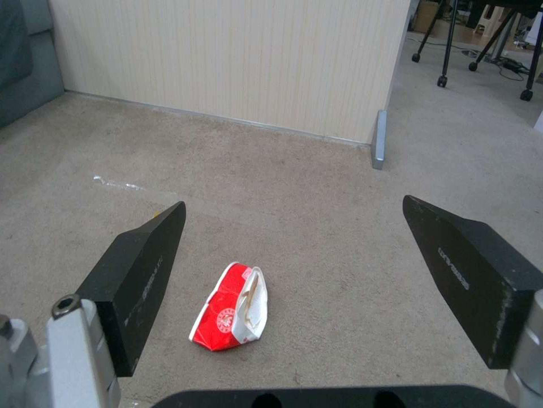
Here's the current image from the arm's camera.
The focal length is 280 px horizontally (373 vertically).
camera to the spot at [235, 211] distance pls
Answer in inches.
28.3
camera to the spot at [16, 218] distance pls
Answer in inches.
24.5
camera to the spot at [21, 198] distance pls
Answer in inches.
26.3
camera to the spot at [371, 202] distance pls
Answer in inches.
32.1
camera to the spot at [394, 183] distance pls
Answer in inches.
35.3
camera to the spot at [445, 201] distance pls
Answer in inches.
34.0
